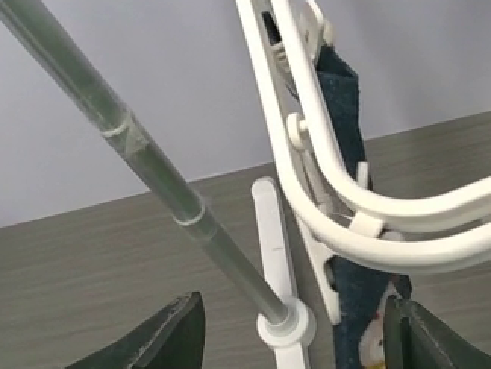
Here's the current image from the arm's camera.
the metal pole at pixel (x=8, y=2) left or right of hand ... left
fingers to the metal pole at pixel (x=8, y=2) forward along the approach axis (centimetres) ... 15.8
